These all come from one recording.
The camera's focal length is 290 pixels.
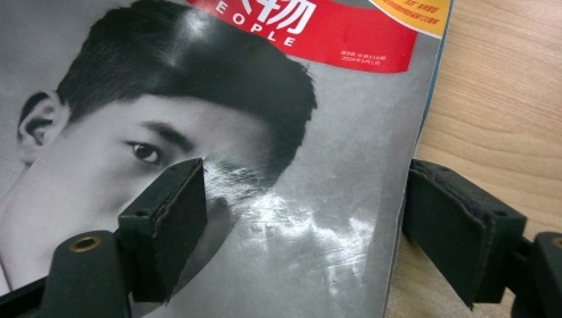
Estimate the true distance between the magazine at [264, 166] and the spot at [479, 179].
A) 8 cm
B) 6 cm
A
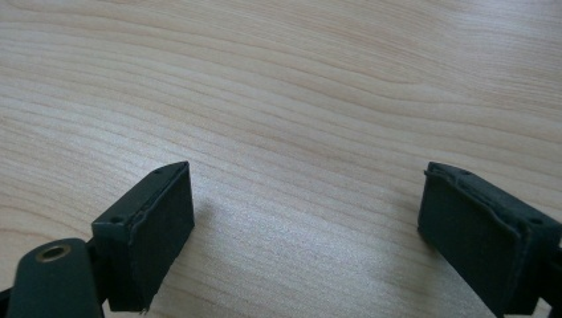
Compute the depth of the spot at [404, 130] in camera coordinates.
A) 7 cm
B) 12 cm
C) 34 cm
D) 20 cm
B
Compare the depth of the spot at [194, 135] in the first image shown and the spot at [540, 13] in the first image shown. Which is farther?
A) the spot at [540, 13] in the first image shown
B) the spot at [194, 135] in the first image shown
A
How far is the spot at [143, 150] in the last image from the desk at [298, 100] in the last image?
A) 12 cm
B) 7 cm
B
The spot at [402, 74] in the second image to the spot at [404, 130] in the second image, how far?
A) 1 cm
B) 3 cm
B
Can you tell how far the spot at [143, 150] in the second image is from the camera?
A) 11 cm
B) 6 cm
A
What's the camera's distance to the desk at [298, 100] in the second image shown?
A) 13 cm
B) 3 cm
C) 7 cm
A
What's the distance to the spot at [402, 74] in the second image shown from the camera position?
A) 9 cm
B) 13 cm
B
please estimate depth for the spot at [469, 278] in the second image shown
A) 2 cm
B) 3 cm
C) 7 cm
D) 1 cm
C
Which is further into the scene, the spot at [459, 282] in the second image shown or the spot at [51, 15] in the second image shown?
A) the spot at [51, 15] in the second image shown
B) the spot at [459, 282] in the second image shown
A
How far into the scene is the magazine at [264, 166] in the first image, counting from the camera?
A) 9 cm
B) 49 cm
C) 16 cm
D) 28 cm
A
